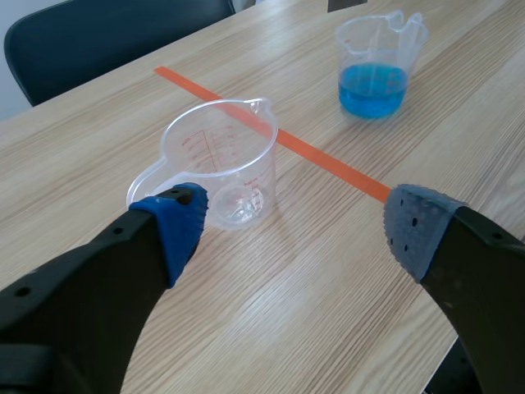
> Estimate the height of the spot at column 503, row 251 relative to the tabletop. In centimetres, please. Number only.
17.3
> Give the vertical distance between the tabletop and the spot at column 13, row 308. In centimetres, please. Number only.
18.9
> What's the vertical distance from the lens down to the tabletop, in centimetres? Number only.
24.1
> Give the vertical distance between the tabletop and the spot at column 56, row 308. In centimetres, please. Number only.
18.3
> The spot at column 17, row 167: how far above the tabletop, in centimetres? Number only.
0.0
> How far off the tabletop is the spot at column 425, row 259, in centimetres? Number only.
14.8
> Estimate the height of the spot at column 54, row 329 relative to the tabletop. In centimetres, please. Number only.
18.1
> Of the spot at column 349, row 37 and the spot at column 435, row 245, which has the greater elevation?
spot at column 435, row 245
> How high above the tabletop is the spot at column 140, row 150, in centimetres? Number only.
0.0
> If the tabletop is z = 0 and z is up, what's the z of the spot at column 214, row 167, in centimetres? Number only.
2.7
